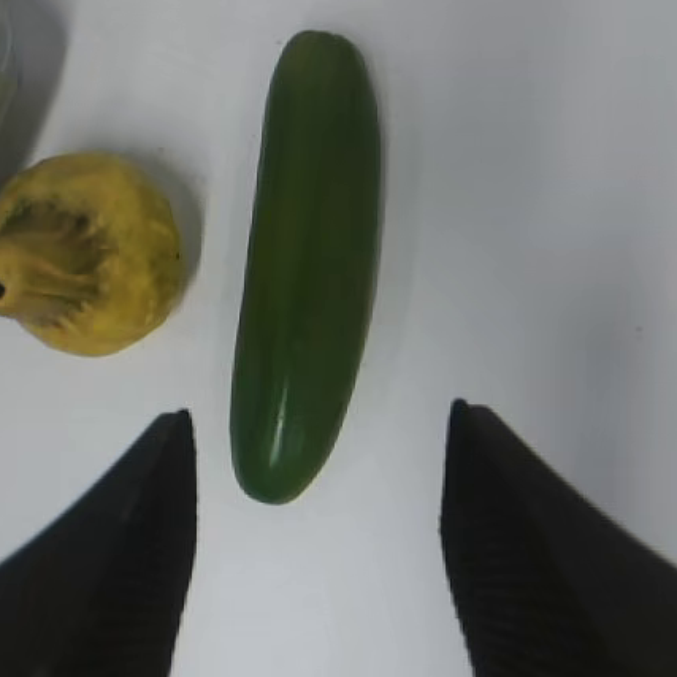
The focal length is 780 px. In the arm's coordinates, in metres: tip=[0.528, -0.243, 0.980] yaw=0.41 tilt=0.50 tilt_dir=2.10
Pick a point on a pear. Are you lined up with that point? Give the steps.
Pear: at (80, 256)
Where the gripper would land: (338, 396)
Error right in the image ≈ -0.085 m
Error up in the image ≈ 0.049 m
Image right, in the arm's axes = (cos(yaw), sin(yaw)) = (cos(0.41), sin(0.41)) = (0.917, 0.399)
Image up, in the arm's axes = (-sin(yaw), cos(yaw)) = (-0.399, 0.917)
Move = error right × image right + error up × image up = -0.085 × (0.917, 0.399) + 0.049 × (-0.399, 0.917) = (-0.097, 0.011) m
Goal = tip + move = (0.528, -0.243) + (-0.097, 0.011) = (0.431, -0.232) m
Distance to move = √((-0.097)² + 0.011²) = 0.098 m
Lined up (within 0.02 m)? 0.098 ≥ 0.02, so no
